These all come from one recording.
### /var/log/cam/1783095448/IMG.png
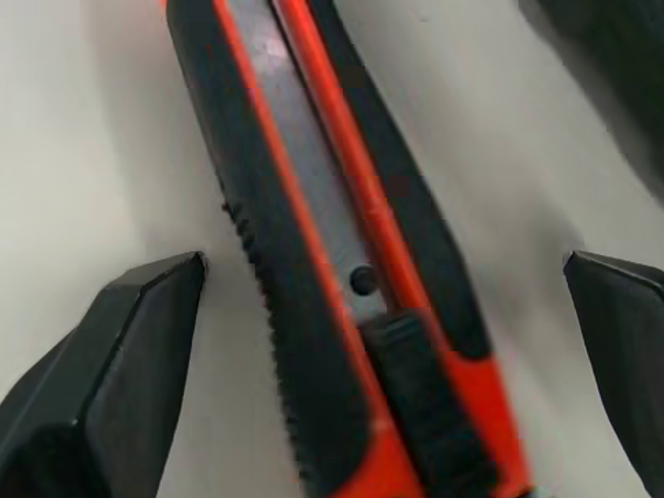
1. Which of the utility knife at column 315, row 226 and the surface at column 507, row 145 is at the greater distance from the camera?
The surface at column 507, row 145
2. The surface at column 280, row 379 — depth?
Approximately 82 millimetres
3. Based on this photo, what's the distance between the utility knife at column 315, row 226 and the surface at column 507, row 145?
Approximately 49 millimetres
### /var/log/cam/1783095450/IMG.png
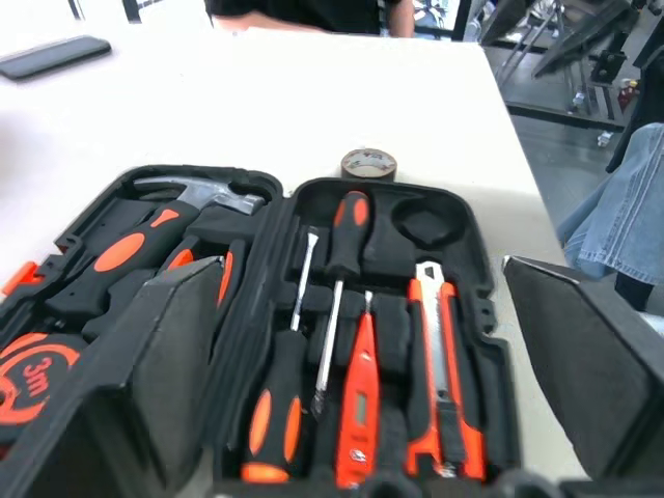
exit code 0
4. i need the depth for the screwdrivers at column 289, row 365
Approximately 223 millimetres
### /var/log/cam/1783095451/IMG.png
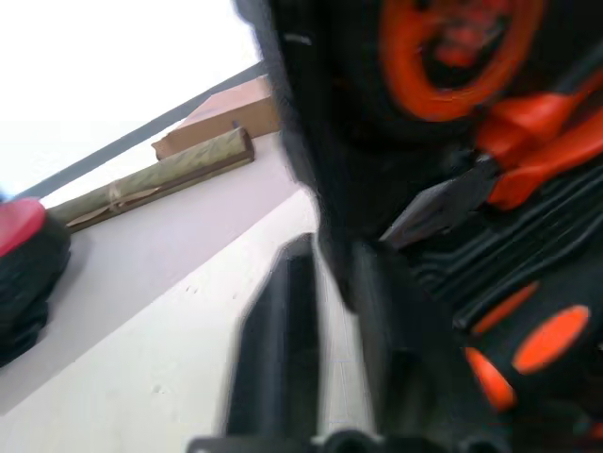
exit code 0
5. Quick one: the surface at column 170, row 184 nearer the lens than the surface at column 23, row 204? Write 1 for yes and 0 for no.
0
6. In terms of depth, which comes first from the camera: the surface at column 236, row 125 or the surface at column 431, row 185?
The surface at column 431, row 185
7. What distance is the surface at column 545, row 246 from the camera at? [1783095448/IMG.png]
Approximately 106 millimetres
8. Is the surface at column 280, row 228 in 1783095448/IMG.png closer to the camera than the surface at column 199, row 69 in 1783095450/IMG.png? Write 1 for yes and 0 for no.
1
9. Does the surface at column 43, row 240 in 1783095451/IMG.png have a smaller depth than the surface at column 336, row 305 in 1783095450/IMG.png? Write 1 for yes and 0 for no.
0
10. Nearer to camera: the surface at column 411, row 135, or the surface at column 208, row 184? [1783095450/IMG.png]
The surface at column 208, row 184
